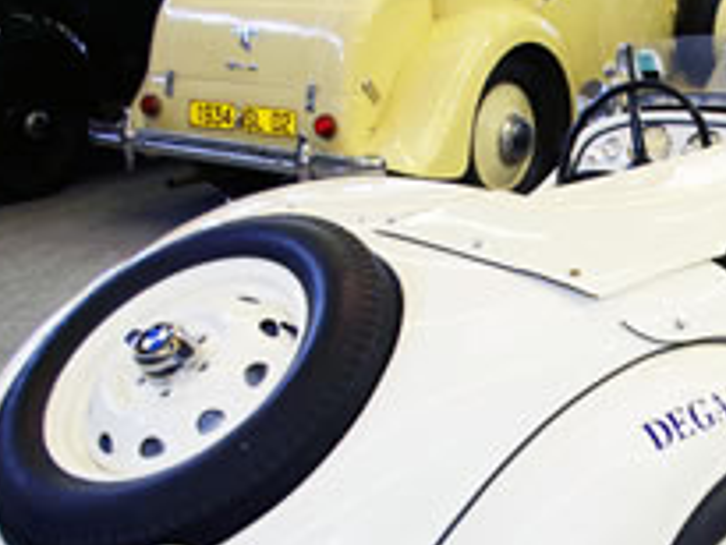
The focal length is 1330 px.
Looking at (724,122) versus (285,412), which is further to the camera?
(724,122)

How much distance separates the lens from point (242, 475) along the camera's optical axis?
1.82 m

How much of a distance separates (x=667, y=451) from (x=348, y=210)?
866mm

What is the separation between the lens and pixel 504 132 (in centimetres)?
620

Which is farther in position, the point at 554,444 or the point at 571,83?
the point at 571,83

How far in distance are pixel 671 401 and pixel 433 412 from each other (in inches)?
13.6

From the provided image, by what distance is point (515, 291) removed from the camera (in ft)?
6.87

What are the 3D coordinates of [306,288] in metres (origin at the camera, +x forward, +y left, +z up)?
(2.08, 0.08, -0.03)

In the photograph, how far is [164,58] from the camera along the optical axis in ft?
20.5

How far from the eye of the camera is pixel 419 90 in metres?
5.89

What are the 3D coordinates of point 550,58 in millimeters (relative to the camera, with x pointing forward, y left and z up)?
(6456, -901, 1036)

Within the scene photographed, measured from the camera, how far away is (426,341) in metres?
1.98

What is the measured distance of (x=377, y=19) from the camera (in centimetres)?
584

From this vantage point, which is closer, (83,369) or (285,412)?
(285,412)

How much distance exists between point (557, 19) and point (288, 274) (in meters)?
4.88

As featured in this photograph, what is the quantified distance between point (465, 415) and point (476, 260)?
14.9 inches

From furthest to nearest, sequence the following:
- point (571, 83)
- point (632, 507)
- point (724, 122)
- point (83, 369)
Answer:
1. point (571, 83)
2. point (724, 122)
3. point (83, 369)
4. point (632, 507)

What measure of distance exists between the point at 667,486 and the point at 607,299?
383 millimetres

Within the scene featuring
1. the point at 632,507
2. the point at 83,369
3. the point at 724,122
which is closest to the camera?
the point at 632,507

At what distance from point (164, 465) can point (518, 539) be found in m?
0.51

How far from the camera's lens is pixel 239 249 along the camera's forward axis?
2262 mm

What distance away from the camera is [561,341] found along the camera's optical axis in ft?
6.56

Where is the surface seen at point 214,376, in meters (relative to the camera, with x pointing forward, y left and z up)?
(2.03, 0.21, -0.15)
